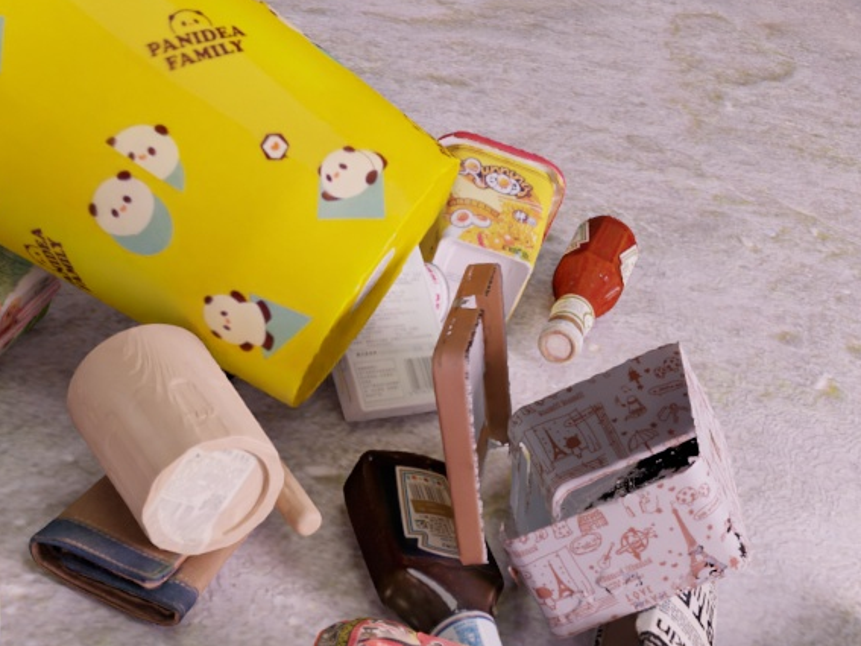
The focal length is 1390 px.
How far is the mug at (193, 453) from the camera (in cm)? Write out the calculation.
Edge pixels: (106, 339), (243, 540)
Actual span ≈ 13.4 cm
Apparent span = sqrt((243 - 106)^2 + (540 - 339)^2) = 243 px
Depth = focal length * actual span / apparent span = 1390 * 13.4 / 243 = 76.7 cm
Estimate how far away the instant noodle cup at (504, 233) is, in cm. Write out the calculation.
Edge pixels: (509, 145), (451, 295)
Actual span ≈ 12.9 cm
Apparent span = sqrt((509 - 451)^2 + (295 - 145)^2) = 161 px
Depth = focal length * actual span / apparent span = 1390 * 12.9 / 161 = 111.4 cm
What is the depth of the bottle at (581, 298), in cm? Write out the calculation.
Edge pixels: (623, 222), (544, 358)
Actual span ≈ 13.0 cm
Apparent span = sqrt((623 - 544)^2 + (358 - 222)^2) = 157 px
Depth = focal length * actual span / apparent span = 1390 * 13.0 / 157 = 115.1 cm
